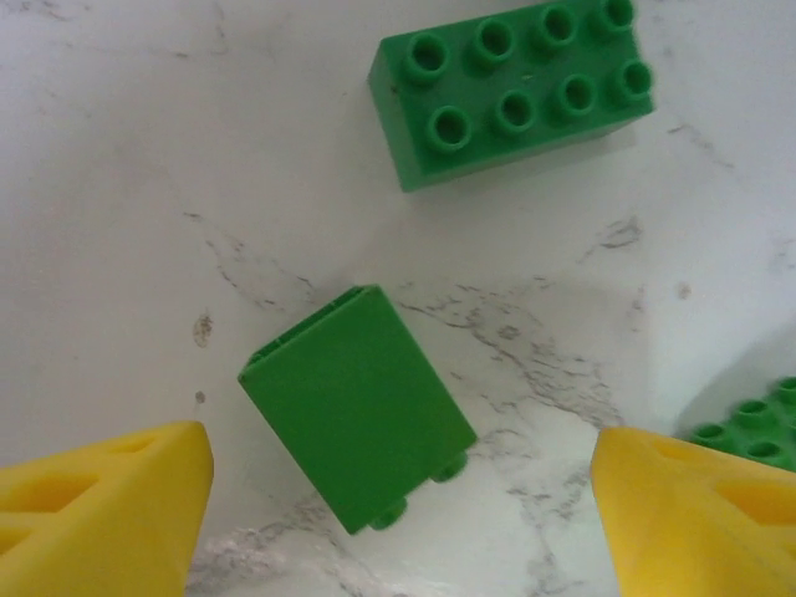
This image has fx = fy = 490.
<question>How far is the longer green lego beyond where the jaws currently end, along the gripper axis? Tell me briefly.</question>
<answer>0.05 meters along the approach axis.</answer>
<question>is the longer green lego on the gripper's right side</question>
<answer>yes</answer>
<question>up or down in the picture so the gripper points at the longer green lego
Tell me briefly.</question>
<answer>Up, as the camera sees it.</answer>
